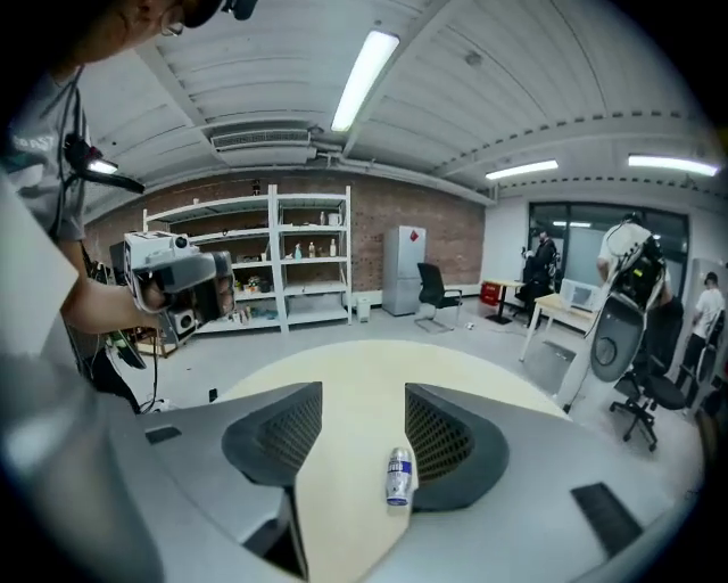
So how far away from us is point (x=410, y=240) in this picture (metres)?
~2.61 meters
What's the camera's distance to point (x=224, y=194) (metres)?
~2.02 meters
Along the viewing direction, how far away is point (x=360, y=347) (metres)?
~0.67 meters
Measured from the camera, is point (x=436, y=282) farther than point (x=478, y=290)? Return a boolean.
false
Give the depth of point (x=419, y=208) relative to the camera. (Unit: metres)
~3.11 meters
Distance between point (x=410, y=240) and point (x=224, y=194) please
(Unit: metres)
~3.08 meters
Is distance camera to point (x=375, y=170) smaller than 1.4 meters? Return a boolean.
false
